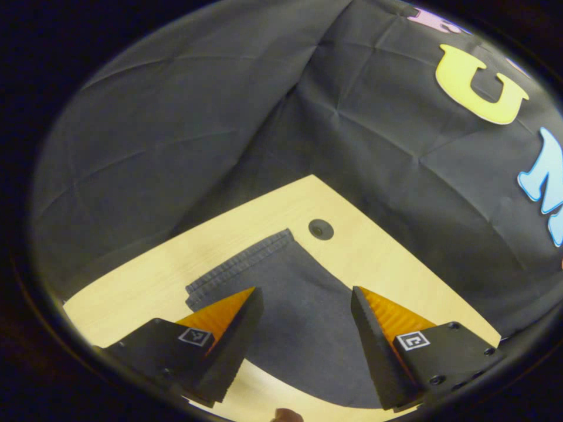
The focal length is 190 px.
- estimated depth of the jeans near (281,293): 26.7 cm
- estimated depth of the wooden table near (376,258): 35.0 cm
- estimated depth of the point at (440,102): 29.8 cm
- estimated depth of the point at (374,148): 54.1 cm
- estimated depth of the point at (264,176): 107.8 cm
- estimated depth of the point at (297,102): 74.2 cm
